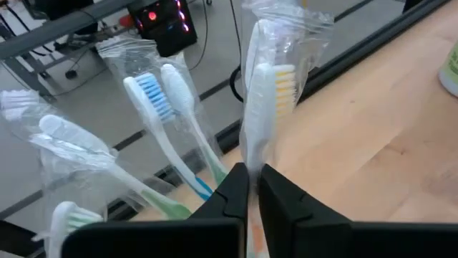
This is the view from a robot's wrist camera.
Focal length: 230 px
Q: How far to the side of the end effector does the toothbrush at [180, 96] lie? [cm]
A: Left: 4 cm
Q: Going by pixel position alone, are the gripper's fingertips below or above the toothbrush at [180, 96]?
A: Below
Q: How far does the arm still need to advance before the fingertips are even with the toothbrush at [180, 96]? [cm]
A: Approx. 4 cm
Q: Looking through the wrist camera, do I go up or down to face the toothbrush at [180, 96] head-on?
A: Up
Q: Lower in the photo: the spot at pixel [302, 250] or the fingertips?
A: The spot at pixel [302, 250]
